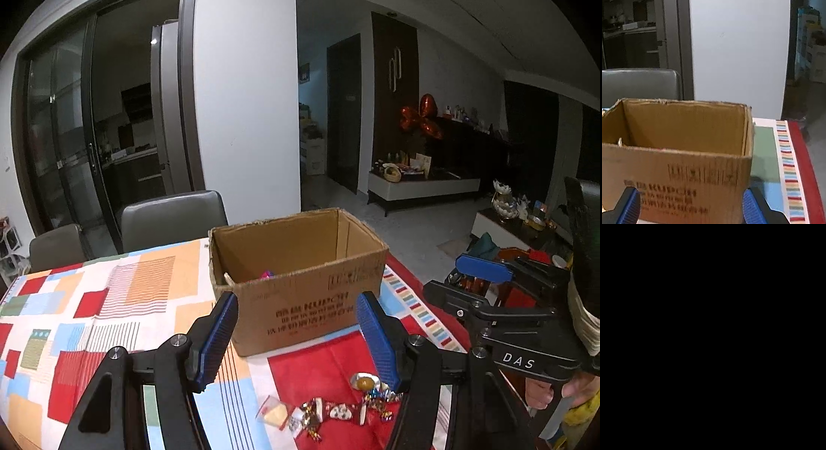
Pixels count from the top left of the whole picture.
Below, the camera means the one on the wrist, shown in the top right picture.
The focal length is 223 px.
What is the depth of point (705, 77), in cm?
138.9
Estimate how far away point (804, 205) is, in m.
0.34
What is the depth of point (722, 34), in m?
1.22
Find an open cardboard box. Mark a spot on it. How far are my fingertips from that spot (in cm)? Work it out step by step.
Where the fingertips would meet: at (693, 192), depth ~ 12.9 cm
Open cardboard box: at (673, 171), depth ~ 25.9 cm
Forward = object depth - fingertip depth = 25.9 - 12.9 = 13.0 cm
Right of the fingertips ~ -2.3 cm
Down from the fingertips ~ 1.1 cm
Total distance = sqrt(forward**2 + right**2 + down**2) = sqrt(13.0**2 + (-2.3)**2 + 1.1**2) = 13.2 cm
